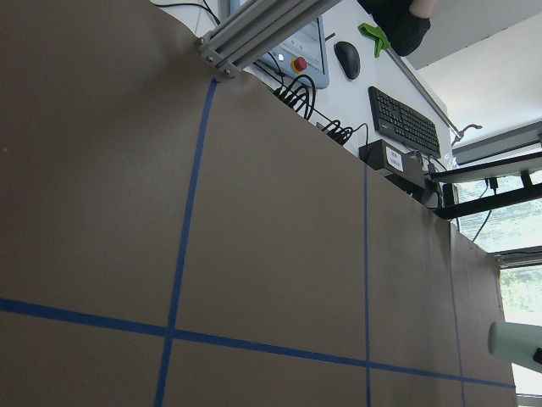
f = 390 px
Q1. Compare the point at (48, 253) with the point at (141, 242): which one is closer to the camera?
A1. The point at (48, 253)

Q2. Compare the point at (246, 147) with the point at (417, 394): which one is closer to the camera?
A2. The point at (246, 147)

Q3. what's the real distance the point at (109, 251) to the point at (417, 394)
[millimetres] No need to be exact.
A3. 665 millimetres

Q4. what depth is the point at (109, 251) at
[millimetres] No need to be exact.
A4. 405 millimetres

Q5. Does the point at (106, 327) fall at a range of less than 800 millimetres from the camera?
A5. Yes

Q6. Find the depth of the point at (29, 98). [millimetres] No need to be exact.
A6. 388 millimetres

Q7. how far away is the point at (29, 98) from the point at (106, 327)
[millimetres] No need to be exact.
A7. 238 millimetres

